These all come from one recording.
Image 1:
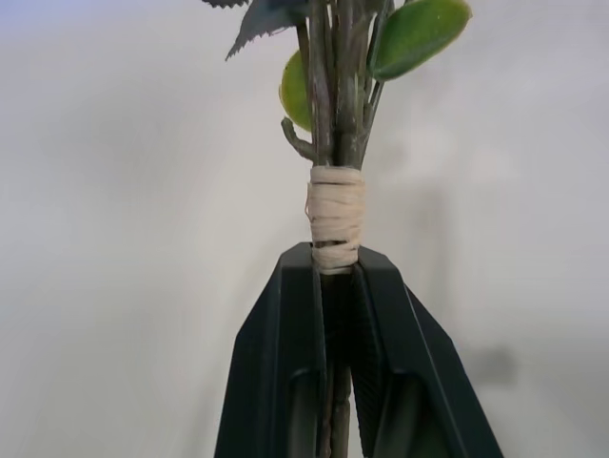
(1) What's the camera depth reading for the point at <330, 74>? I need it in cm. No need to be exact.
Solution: 9
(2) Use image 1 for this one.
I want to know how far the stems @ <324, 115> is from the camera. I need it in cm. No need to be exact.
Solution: 9
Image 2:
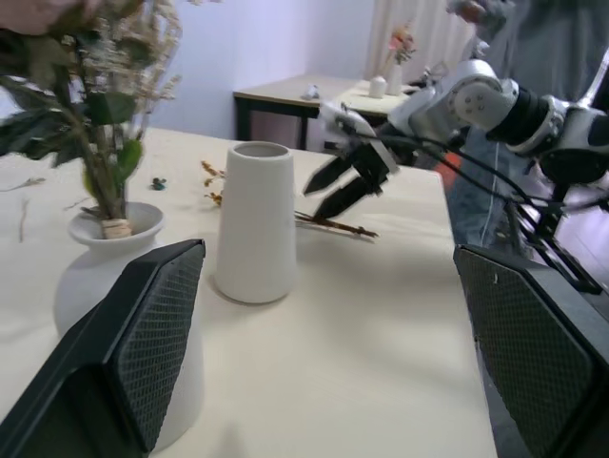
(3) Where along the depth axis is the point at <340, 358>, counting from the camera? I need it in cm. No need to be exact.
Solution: 30
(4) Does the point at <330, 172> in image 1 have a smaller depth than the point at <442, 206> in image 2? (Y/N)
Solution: Y
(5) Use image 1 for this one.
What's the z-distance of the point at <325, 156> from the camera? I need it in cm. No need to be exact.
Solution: 9
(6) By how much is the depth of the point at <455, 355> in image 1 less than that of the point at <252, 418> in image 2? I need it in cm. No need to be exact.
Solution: 18
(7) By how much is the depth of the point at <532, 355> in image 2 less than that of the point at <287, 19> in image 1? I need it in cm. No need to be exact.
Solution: 2
